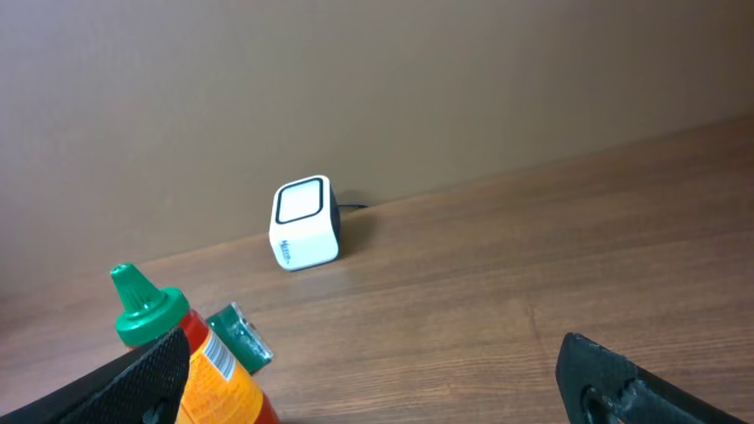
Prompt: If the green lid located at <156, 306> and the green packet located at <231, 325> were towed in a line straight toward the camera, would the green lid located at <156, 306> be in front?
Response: yes

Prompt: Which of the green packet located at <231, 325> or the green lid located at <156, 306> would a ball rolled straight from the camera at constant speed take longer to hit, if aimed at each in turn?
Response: the green packet

